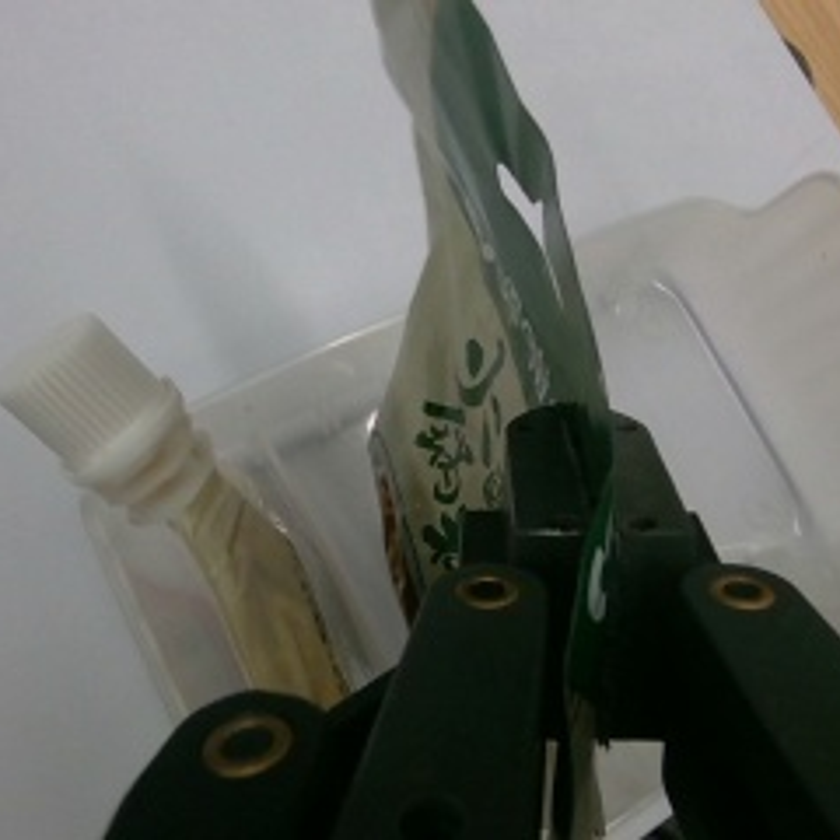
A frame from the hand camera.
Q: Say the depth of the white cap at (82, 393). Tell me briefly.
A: Its depth is about 3.9 in.
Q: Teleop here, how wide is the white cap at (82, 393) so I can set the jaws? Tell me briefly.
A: 0.7 in wide.
